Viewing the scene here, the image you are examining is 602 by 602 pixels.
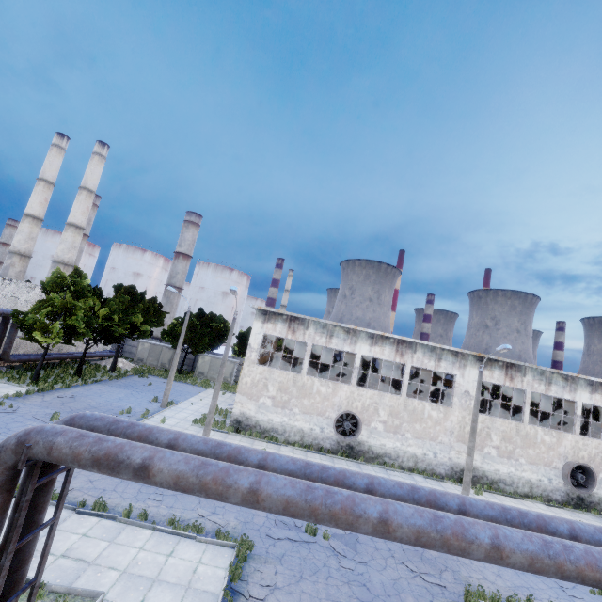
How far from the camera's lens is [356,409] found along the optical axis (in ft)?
78.4

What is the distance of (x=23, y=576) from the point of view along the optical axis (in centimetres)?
597

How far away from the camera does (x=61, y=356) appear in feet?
105

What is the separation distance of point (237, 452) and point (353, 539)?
10.4 m

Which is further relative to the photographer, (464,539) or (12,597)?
(12,597)

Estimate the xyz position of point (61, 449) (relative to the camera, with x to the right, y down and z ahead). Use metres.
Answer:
(-4.04, 2.50, 5.08)

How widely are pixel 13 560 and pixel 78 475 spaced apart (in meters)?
9.23

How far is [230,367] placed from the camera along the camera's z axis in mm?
43125

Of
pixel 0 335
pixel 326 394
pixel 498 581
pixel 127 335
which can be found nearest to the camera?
pixel 498 581

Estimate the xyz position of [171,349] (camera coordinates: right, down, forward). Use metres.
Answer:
(-18.66, 6.99, 43.44)

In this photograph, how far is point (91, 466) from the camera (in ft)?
16.6

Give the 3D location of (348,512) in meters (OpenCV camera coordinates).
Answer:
(0.79, 3.50, 4.99)

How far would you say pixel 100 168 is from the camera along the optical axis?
49281 millimetres

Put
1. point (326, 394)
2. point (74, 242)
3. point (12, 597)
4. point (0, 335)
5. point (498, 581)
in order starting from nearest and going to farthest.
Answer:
point (12, 597)
point (498, 581)
point (326, 394)
point (0, 335)
point (74, 242)

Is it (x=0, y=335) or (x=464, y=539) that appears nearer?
(x=464, y=539)

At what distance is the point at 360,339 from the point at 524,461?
15.7 meters

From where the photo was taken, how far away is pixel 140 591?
8539mm

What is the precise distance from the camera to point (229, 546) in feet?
36.1

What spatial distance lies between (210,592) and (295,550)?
373 cm

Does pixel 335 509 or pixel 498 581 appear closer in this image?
pixel 335 509

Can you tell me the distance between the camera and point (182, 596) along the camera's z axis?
8648mm

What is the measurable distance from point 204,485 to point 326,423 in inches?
794

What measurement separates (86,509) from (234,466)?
10462mm
